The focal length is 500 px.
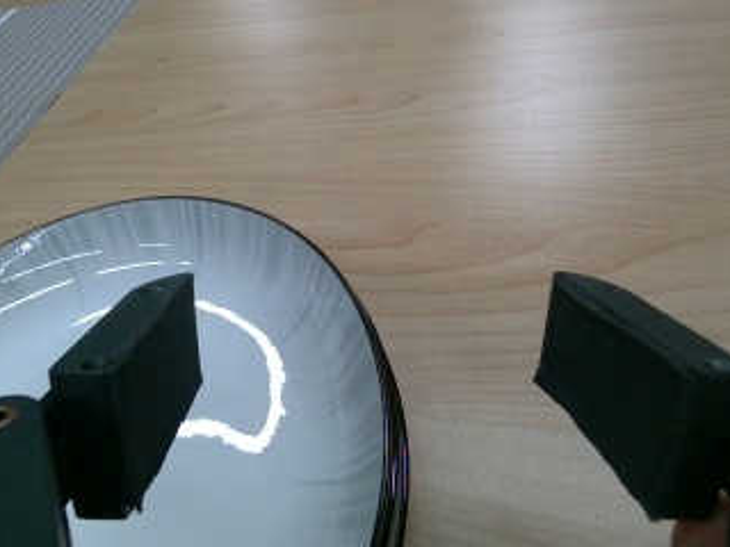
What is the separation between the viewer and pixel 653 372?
0.072 m

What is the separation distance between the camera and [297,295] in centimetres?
15.6

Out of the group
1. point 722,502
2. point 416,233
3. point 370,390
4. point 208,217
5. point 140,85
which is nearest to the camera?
point 722,502

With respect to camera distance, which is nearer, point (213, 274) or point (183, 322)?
point (183, 322)

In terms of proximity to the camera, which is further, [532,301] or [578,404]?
[532,301]

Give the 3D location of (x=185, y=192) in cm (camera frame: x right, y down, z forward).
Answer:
(-9.4, -4.2, 25.3)

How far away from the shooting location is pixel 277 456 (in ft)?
0.499

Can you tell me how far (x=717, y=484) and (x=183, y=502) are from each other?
140mm

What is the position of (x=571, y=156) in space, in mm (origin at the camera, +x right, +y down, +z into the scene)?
(92, -52, 227)

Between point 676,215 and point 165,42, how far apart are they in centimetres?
35.7

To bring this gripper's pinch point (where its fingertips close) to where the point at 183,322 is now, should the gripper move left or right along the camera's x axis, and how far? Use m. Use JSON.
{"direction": "left", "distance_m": 0.034}

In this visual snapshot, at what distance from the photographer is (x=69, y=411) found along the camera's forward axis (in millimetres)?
66

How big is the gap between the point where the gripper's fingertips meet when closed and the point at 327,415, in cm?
4.9

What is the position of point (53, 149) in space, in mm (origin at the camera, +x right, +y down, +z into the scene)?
(-198, -79, 301)

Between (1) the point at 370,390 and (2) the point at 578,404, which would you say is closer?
(2) the point at 578,404

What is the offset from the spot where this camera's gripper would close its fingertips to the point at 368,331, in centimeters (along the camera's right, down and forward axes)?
(0.0, 0.9, 1.9)

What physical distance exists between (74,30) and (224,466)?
0.431 meters

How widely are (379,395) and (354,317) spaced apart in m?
0.023

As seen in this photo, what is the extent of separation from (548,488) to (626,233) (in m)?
0.104

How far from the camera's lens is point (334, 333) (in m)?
0.143

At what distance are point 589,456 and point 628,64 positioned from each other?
0.673ft

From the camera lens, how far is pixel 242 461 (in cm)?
15.5

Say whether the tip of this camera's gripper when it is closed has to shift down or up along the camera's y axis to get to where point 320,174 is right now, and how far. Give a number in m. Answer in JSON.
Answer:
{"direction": "up", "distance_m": 0.056}

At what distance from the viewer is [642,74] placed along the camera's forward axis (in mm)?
254

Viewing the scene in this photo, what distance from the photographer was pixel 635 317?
78 mm

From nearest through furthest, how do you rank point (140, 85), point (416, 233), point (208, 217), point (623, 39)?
point (208, 217) < point (416, 233) < point (623, 39) < point (140, 85)

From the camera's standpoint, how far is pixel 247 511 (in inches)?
5.78
